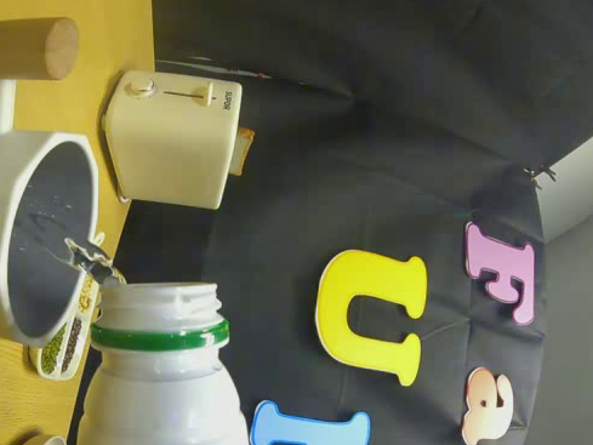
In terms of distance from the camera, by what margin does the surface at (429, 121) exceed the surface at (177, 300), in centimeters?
91.7
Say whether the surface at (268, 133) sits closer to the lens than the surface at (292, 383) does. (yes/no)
no
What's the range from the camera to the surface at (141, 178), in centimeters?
48.4
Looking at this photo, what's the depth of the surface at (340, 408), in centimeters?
70.2
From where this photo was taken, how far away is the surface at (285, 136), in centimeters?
89.0
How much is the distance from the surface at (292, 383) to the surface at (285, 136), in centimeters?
59.8
